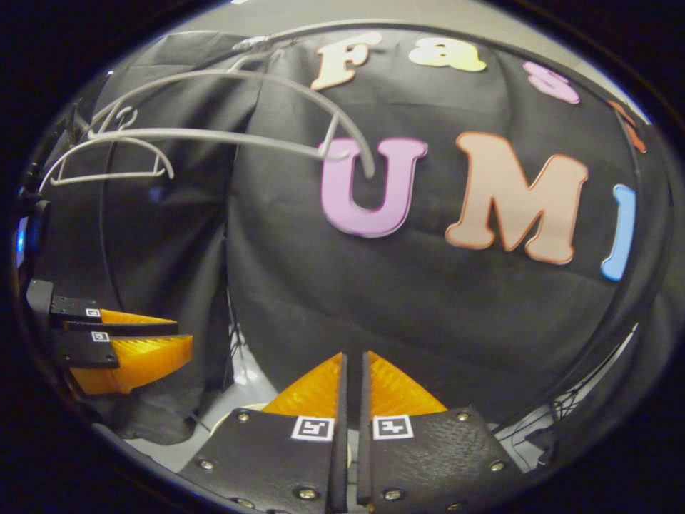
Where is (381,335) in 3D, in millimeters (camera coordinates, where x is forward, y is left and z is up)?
(609, -109, -254)

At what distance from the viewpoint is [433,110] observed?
426mm

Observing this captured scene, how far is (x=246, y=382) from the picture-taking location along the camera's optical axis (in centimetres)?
98.6

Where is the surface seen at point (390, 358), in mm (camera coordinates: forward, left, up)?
(611, -142, -347)

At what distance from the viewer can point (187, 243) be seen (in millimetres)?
639

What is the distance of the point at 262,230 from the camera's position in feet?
2.338

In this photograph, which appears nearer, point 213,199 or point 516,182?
point 516,182

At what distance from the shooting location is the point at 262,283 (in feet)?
2.498

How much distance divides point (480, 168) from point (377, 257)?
0.356 metres

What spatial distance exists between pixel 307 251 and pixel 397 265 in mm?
262

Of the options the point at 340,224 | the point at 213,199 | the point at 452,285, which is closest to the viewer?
the point at 452,285

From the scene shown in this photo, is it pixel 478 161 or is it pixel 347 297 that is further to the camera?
pixel 347 297

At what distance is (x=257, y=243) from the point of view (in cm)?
73.0

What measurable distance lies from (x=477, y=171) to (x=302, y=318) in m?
0.690

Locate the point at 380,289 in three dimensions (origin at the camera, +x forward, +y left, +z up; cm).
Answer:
(58.6, -10.0, -9.7)

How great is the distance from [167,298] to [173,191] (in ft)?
1.289

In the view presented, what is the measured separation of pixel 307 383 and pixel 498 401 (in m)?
0.811

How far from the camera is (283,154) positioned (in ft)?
2.070

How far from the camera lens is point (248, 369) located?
1010 millimetres

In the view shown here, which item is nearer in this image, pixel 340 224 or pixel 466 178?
pixel 466 178

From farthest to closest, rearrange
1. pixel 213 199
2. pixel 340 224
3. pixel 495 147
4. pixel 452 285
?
pixel 213 199
pixel 340 224
pixel 452 285
pixel 495 147

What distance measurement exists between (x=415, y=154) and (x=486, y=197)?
0.658 ft

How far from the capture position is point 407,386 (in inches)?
3.59
